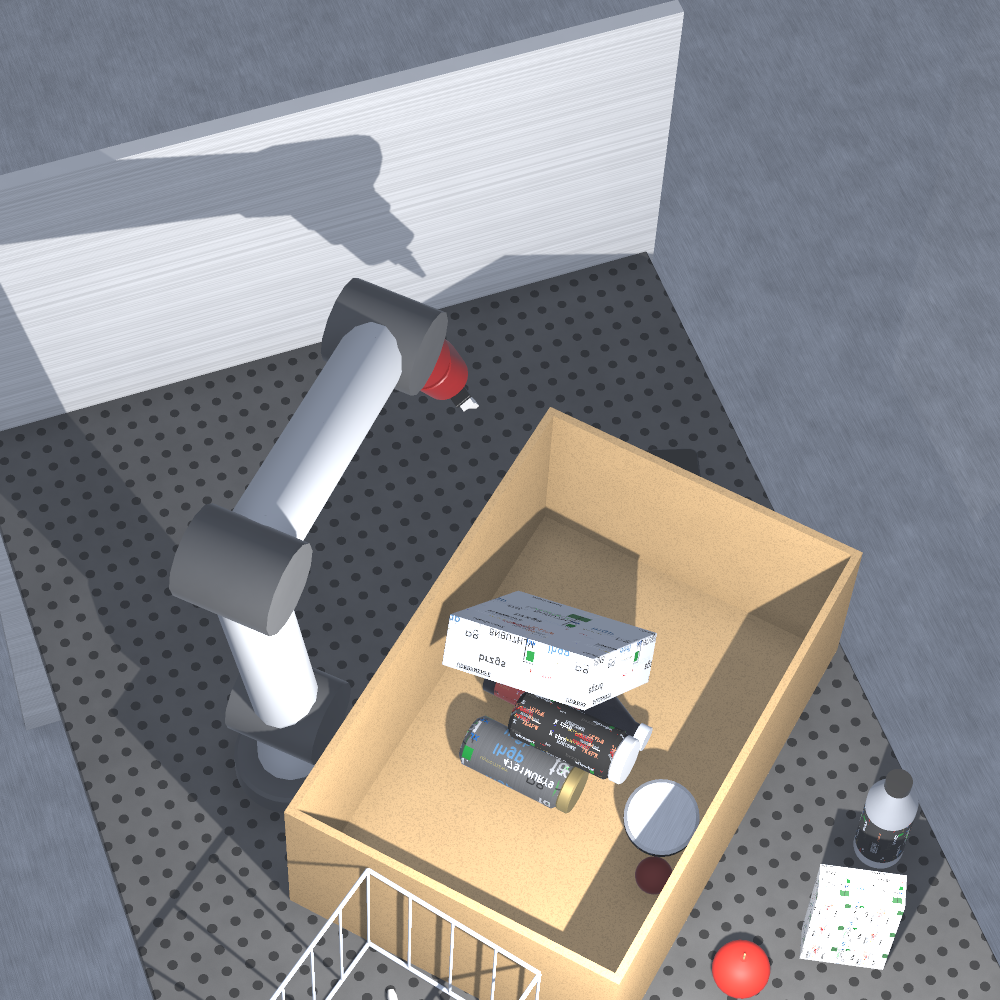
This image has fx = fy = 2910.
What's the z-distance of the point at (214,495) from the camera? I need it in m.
3.56
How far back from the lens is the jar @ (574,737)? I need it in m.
3.27
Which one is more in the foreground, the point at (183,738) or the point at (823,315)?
point at (183,738)
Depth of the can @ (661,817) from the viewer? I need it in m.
3.26
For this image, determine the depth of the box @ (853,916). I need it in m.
3.15
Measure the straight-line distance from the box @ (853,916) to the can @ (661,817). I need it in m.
0.25
